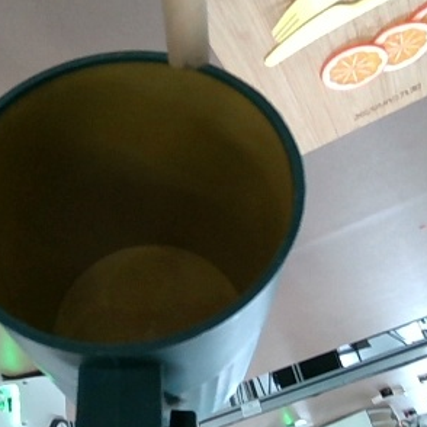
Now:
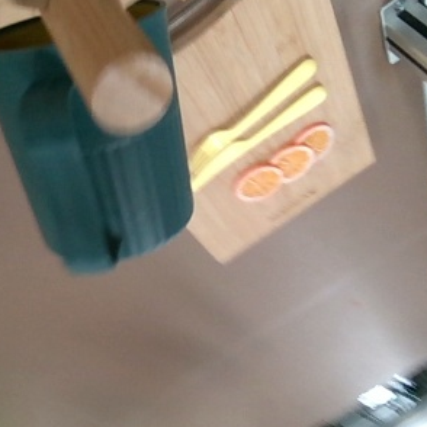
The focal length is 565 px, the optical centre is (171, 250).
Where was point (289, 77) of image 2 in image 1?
out of view
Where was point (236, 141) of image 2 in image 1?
[339, 4]
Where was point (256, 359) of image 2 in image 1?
[300, 271]
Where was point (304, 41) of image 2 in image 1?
out of view
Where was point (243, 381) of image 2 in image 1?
[281, 291]
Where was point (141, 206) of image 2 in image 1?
moved
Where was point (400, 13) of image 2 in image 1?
out of view
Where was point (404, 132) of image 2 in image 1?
out of view
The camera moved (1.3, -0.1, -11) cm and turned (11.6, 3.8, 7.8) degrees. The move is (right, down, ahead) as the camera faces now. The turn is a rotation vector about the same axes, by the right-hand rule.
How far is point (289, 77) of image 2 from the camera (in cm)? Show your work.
Same point in image 1: out of view, so can't triangulate
Estimated depth ≈ 55.0 cm
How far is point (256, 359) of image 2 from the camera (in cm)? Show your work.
Same point in image 1: (300, 271)
Lens distortion: small
With the camera's turn undone = (300, 271) rotated by (-11.6, -3.8, -7.8) degrees = (273, 371)
Parallax in x = 273 − 256 = 17 px
Pixels from centre = 273 − 171 = 102 px
Depth = (focal length × move right − pixels from centre × move ahead) / parallax = (565 × 1.3 − 102 × (-11)) / 17 = (734.5 − (-1122)) / 17 = 1856.5 / 17 = 109.2 cm
